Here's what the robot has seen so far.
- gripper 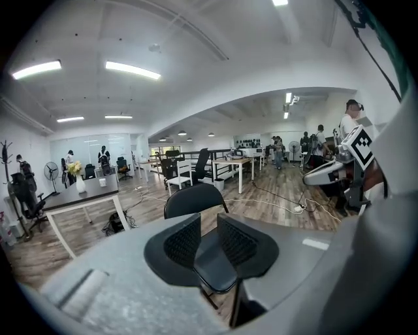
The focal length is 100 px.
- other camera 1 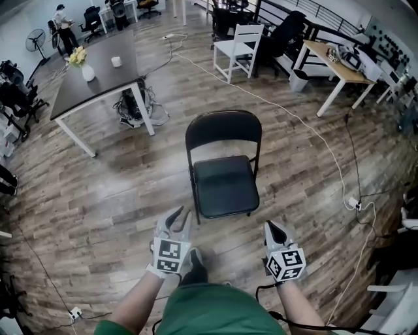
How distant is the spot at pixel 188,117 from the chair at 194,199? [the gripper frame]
3.09 meters
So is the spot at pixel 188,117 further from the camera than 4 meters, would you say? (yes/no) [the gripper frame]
No
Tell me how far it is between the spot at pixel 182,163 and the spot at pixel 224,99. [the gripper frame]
Around 1.88 meters.
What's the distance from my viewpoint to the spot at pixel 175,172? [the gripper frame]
The depth is 2.48 meters.
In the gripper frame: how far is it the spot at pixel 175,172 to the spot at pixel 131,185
Estimated: 2.09 meters.
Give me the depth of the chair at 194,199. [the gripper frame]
Roughly 0.64 meters.
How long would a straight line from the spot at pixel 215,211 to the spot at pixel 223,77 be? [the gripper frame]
3.12 meters or so.
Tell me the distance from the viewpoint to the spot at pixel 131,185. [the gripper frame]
I'd estimate 3.00 meters.
